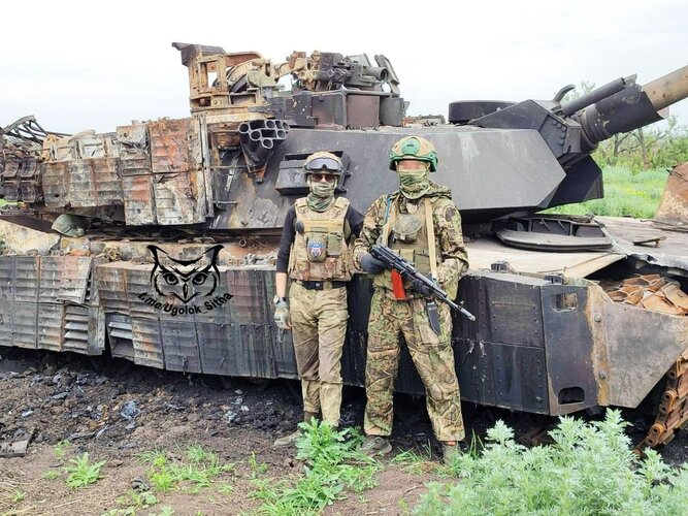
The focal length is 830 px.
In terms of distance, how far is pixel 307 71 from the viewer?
24.8ft

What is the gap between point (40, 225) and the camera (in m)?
8.39

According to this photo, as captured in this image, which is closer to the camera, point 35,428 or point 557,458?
point 557,458

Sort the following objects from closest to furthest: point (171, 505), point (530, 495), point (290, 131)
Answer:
point (530, 495) < point (171, 505) < point (290, 131)

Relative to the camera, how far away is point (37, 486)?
5.22 m

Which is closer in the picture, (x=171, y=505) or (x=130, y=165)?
(x=171, y=505)

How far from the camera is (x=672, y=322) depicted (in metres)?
4.91

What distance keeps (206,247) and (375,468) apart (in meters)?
2.57

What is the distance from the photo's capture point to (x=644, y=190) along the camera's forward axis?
19.2 metres

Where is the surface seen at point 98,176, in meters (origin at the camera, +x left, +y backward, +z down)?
(2.22, -7.47, -0.73)

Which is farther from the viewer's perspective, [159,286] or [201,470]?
[159,286]

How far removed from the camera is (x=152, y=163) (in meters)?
7.11

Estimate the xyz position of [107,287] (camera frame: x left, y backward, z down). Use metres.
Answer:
(2.06, -7.21, 0.26)

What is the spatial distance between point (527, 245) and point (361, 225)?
1447 millimetres

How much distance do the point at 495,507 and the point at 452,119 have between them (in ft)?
18.4

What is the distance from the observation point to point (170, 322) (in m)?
6.96

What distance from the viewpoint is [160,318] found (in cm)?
701

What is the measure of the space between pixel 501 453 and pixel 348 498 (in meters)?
1.47

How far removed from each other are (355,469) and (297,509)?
2.23ft

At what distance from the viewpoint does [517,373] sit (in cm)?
536

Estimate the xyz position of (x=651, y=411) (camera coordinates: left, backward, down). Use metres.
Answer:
(-2.07, -5.56, 1.03)

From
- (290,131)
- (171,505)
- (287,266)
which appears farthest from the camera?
(290,131)

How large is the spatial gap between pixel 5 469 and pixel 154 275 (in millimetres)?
1981
